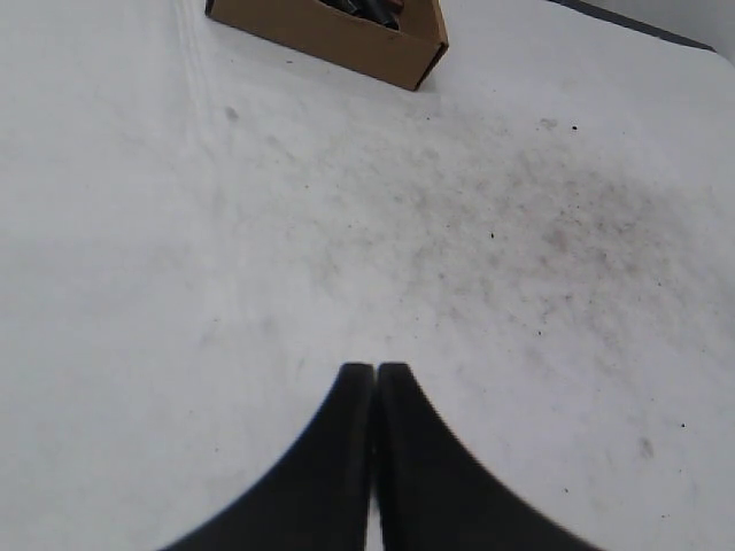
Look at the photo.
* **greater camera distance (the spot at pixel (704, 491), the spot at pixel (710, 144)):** the spot at pixel (710, 144)
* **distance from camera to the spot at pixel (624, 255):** 0.385 metres
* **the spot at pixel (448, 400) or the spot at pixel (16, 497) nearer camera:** the spot at pixel (16, 497)
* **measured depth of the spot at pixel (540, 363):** 0.288 metres
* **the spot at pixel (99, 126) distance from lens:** 0.262 metres
